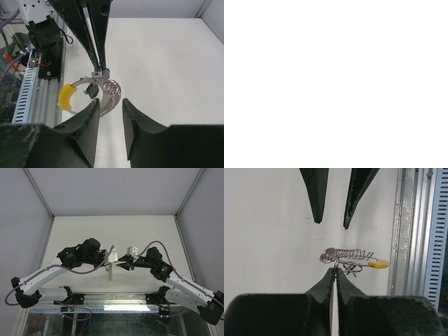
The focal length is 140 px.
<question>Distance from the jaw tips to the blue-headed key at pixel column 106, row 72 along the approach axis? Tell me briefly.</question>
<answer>Close to 4.4 cm.</answer>
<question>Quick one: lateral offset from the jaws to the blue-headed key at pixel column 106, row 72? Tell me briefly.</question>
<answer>About 0.6 cm left, I think.</answer>
